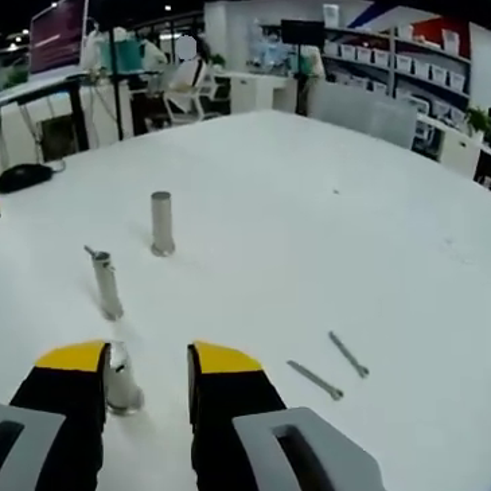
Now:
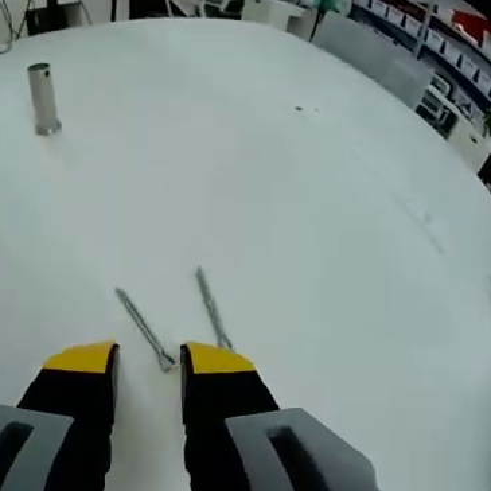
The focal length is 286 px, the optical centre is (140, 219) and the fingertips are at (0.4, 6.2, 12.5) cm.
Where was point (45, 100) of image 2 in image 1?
[165, 225]
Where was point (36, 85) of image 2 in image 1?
[159, 212]
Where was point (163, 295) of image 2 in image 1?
[318, 356]
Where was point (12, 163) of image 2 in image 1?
[147, 283]
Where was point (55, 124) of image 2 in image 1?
[171, 245]
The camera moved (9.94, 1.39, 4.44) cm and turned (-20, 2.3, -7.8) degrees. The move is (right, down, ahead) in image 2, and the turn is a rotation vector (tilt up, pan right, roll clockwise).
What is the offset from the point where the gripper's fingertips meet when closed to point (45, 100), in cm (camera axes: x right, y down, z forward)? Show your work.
In image 1: (165, 225)
Lens distortion: too large to triangulate
Depth by eye: about 21.6 cm
Right of the camera: about -8.0 cm
Down from the camera: about -10.0 cm
Offset = (right, down, depth) - fingertips = (-8.0, -10.0, 21.6) - (0.4, 6.2, 12.5) = (-8.4, -16.2, 9.1) cm
Between the fingers? no
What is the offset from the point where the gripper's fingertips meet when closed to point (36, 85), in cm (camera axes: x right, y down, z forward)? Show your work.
In image 1: (159, 212)
Lens distortion: too large to triangulate
Depth by eye: about 20.4 cm
Right of the camera: about -8.4 cm
Down from the camera: about -10.9 cm
Offset = (right, down, depth) - fingertips = (-8.4, -10.9, 20.4) - (0.4, 6.2, 12.5) = (-8.8, -17.1, 7.9) cm
Between the fingers? no
